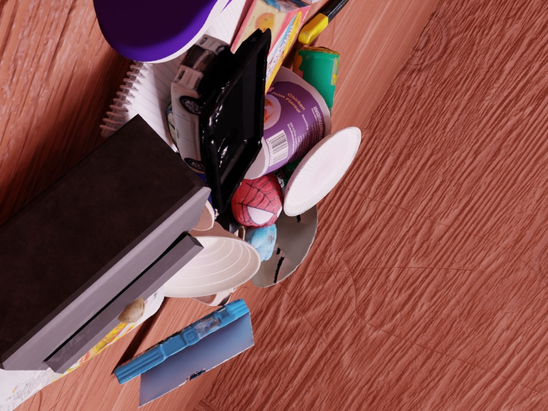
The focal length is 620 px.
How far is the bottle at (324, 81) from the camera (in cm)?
92.1
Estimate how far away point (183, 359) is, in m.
1.024
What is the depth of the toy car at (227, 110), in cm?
53.2
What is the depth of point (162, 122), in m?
0.570
